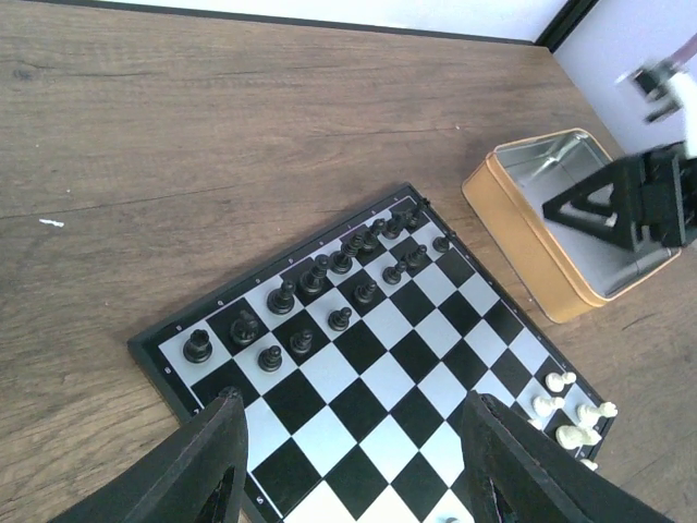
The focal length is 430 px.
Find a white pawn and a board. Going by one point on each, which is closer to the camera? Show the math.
White pawn: at (555, 381), depth: about 35.8 cm
Board: at (354, 422), depth: about 28.8 cm
Compare the depths: 28.8 < 35.8
Answer: board
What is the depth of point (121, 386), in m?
0.264
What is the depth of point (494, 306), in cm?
38.1
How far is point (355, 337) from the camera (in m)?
0.318
